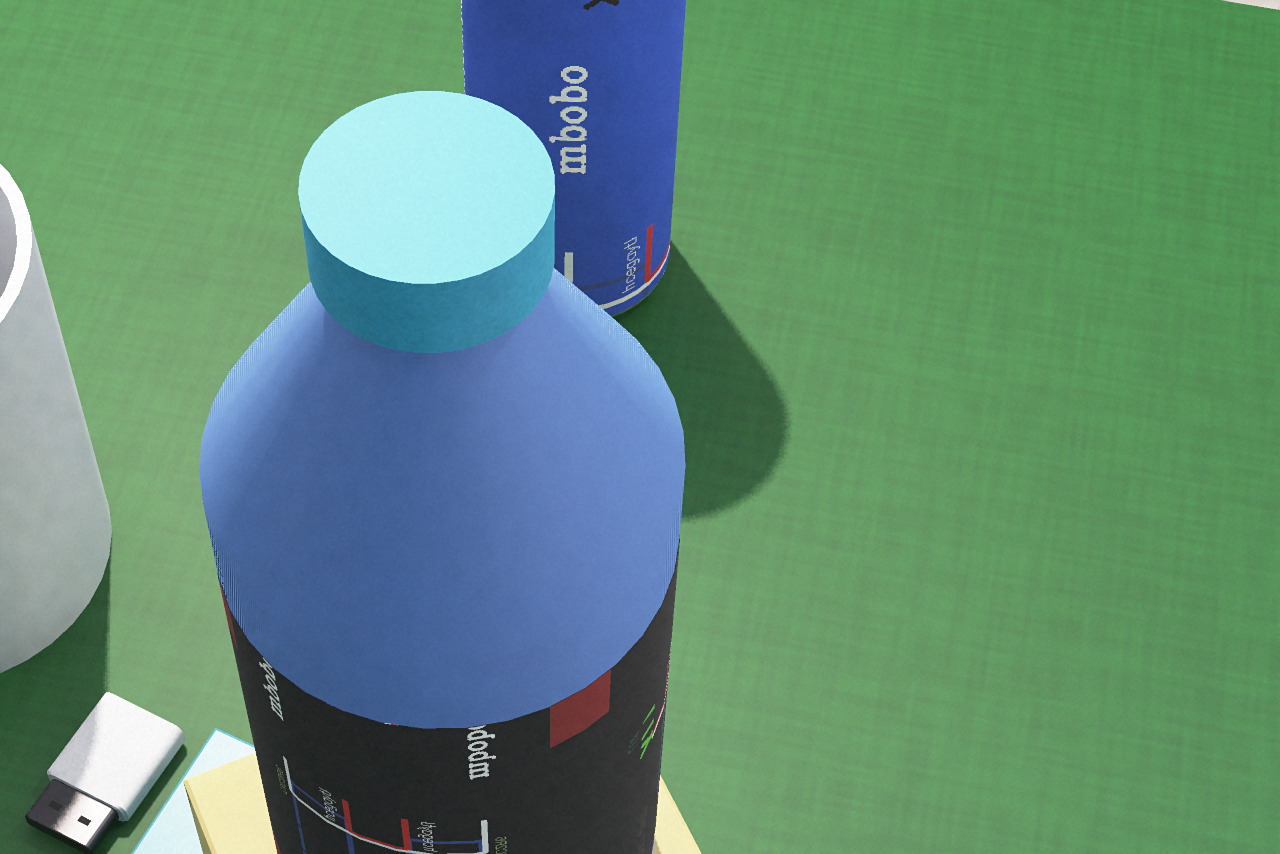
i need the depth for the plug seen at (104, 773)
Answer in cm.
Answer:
53.1
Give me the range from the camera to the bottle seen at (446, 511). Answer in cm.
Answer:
29.2
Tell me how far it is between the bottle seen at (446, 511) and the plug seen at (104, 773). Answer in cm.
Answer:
26.6
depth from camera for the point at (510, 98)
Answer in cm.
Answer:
55.2
